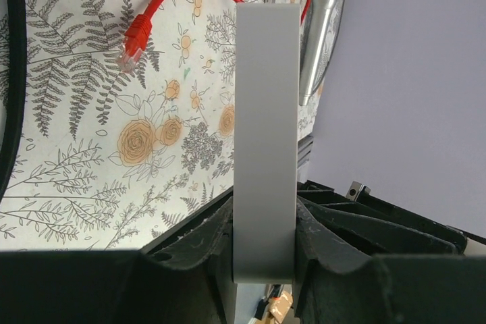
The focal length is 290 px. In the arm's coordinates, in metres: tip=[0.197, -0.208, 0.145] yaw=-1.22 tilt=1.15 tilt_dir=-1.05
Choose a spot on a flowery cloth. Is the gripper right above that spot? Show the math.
Flowery cloth: pixel (124, 161)
Going straight down, the gripper lands at: (78, 136)
Error right in the image ~ 0.023 m
Error up in the image ~ -0.041 m
Image right, in the arm's axes = (cos(yaw), sin(yaw)) = (cos(-1.22), sin(-1.22)) = (0.344, -0.939)
Image up, in the arm's axes = (-sin(yaw), cos(yaw)) = (0.939, 0.344)
Move = error right * image right + error up * image up = 0.023 * (0.344, -0.939) + (-0.041) * (0.939, 0.344) = (-0.031, -0.036) m
Target = tip + move = (0.197, -0.208) + (-0.031, -0.036) = (0.166, -0.244) m
Length of the move = sqrt((-0.031)**2 + (-0.036)**2) = 0.048 m
Lined up (within 0.02 m)? 0.048 >= 0.02, so no
